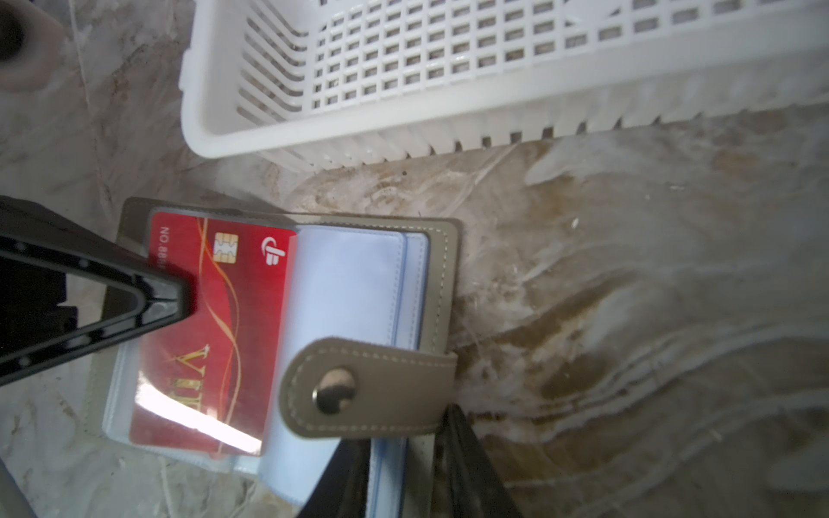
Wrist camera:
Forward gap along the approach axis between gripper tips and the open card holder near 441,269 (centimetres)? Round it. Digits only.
3
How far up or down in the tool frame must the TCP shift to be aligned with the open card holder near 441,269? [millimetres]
up by 38
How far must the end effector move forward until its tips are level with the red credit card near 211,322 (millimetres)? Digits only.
31
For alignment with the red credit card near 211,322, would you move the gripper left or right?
left
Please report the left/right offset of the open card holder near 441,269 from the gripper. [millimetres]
right by 11
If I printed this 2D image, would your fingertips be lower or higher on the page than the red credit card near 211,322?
lower
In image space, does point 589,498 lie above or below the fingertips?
below
